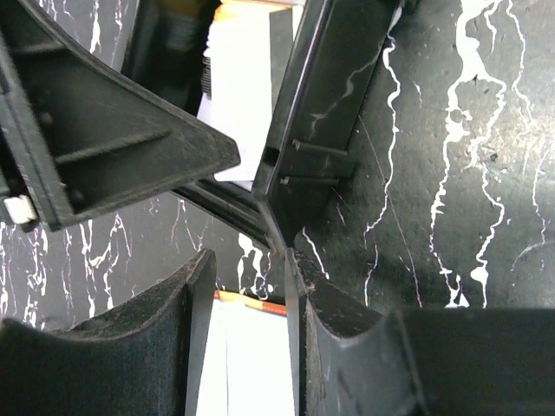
closer to camera: the point at (310, 50) or the point at (224, 317)? Answer in JSON. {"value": "point at (310, 50)"}
What's the distance from my viewpoint to the point at (503, 150), in centimeters? Answer in JSON. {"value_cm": 17.2}
How long would a straight line from the point at (310, 50) to the point at (251, 337) be, in centimeters? Answer in JSON. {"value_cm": 17.4}
What's the 3D distance the point at (454, 202) to the point at (503, 150), in centimeters? Answer in JSON. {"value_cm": 3.1}
From where the camera stands, is the point at (251, 337) or the point at (341, 164) closer? Answer in JSON. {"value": "point at (341, 164)"}
Give the depth of the point at (454, 202) relative to the camera. Report lengths in centimeters. Answer in JSON. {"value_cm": 18.4}
